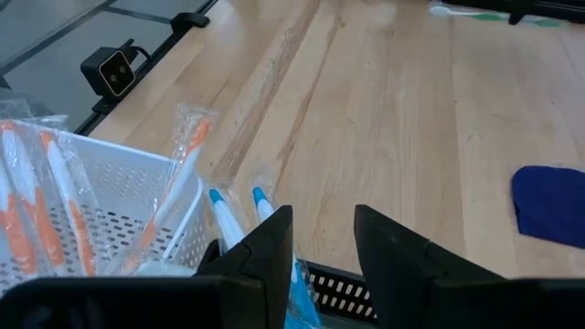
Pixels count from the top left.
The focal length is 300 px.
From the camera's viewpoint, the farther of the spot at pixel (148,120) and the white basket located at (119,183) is the spot at pixel (148,120).
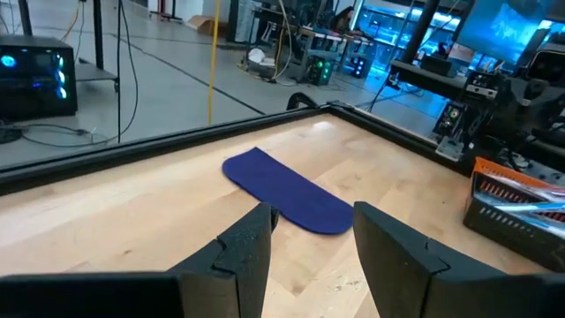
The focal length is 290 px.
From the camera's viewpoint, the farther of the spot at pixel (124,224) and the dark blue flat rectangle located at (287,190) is the dark blue flat rectangle located at (287,190).
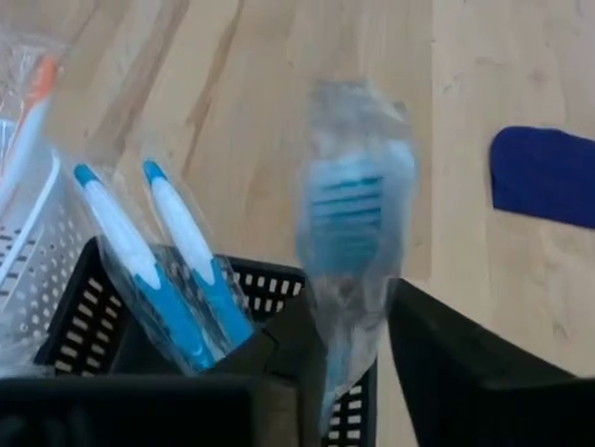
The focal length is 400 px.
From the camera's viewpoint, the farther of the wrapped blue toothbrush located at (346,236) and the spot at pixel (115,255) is the spot at pixel (115,255).
